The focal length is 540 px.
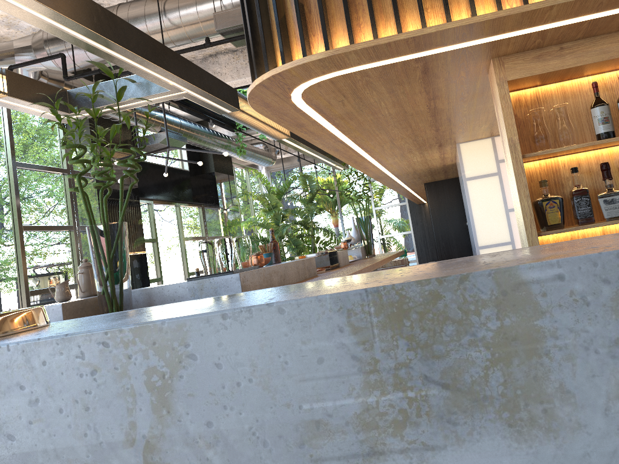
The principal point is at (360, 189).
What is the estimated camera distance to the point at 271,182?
51.8 feet

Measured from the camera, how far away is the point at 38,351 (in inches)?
27.4

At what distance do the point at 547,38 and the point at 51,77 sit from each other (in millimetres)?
5792

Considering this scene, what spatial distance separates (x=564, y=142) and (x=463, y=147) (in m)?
2.53

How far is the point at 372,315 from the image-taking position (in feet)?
2.05

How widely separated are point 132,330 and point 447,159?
5677 millimetres

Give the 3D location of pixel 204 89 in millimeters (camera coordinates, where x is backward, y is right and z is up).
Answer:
(-3256, -951, 603)

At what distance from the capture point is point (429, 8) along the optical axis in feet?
7.33

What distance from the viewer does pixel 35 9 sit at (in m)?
2.01

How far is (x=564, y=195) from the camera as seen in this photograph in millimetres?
2733

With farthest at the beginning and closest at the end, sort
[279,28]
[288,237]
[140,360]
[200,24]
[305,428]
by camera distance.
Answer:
1. [288,237]
2. [200,24]
3. [279,28]
4. [140,360]
5. [305,428]

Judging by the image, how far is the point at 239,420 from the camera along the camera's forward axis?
0.64 meters

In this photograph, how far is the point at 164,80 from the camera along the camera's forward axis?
9.73 ft

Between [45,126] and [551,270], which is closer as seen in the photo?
[551,270]

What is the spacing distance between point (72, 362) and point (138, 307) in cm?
248

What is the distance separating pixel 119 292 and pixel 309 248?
963 cm

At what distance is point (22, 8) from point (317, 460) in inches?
81.3

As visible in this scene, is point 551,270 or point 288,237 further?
point 288,237

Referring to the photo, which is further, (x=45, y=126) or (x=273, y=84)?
(x=45, y=126)

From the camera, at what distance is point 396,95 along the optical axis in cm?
300

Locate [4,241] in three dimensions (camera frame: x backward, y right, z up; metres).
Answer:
(-6.44, -4.27, -0.63)

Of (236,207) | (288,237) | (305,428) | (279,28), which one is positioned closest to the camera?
(305,428)

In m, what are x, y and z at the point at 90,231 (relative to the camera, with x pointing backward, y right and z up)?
(-2.77, -1.39, -0.22)
